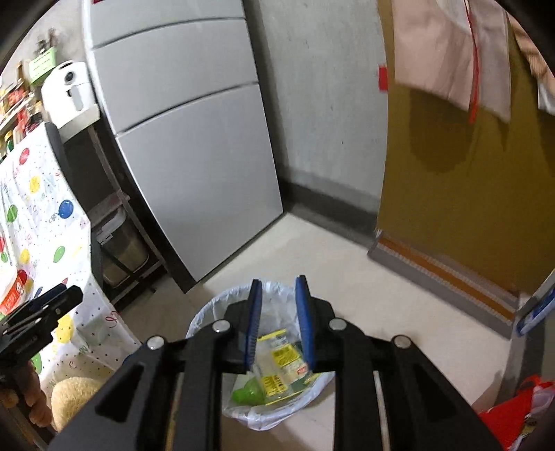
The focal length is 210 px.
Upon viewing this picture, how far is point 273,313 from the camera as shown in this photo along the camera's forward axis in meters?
0.448

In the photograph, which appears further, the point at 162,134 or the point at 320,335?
the point at 162,134

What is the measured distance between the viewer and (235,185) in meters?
0.736

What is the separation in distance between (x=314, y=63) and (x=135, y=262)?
0.982m

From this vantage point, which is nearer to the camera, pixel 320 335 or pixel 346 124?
pixel 320 335

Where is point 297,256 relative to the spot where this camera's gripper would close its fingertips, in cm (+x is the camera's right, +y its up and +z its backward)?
(7.9, -4.8, -69.7)

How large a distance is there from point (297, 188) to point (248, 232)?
30.7cm

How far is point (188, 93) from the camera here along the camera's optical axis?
1.530ft

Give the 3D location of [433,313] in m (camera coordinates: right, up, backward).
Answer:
(0.522, -0.266, -0.539)

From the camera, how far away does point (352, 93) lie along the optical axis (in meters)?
0.524

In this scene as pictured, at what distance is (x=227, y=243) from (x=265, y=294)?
0.437m

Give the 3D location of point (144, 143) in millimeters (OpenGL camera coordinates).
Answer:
(-347, 237, -444)

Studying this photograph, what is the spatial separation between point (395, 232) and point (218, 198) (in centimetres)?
63.4

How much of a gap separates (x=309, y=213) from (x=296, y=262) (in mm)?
283

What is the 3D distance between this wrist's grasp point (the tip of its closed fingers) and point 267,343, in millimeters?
351

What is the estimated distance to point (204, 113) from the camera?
1.744ft

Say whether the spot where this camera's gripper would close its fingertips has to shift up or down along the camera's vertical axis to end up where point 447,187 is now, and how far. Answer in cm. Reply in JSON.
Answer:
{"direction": "up", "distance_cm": 16.6}

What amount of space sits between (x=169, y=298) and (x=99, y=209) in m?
0.502

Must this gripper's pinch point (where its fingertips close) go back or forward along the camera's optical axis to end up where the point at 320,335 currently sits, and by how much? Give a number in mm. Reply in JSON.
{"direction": "back", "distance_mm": 55}

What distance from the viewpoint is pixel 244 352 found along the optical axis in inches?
2.69

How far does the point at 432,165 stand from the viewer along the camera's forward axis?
43.6 cm

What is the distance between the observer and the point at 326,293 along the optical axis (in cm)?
68.9

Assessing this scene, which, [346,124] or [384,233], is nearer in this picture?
[346,124]

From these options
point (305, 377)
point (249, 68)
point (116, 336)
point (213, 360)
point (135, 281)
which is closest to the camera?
point (213, 360)

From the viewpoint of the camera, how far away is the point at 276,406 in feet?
0.907

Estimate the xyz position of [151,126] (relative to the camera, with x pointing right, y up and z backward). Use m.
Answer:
(-0.329, 0.281, -0.436)

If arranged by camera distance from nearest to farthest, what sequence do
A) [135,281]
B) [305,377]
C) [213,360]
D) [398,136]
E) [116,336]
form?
[213,360] → [116,336] → [305,377] → [398,136] → [135,281]
